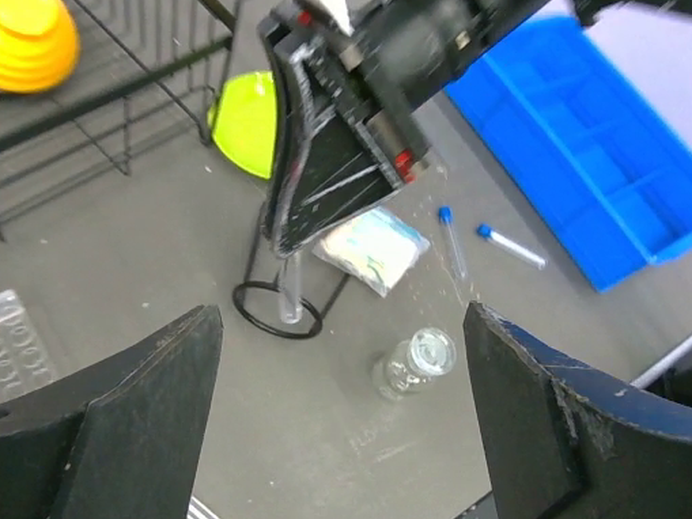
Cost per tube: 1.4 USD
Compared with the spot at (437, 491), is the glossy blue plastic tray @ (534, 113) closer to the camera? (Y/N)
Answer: N.
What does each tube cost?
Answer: 1.4 USD per tube
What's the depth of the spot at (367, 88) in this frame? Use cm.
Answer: Roughly 24.8 cm.
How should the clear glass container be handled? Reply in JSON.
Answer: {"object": "clear glass container", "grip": "gentle, around the sides", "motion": "slow", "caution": "may be slippery or breakable"}
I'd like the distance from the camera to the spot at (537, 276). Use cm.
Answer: Depth: 60.8 cm.
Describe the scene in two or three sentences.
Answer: A robot's gripper is seen over a grey surface, with the dark jaws of the camera's own gripper in the lower corners. Scattered around are a blue tray, a clear glass container, capped tubes, a plastic packet and a black wire stand. A wire rack and some yellow dishware sit toward the upper left.
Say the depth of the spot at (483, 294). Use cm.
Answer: Somewhere near 57.4 cm.
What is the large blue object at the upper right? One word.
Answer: Tray
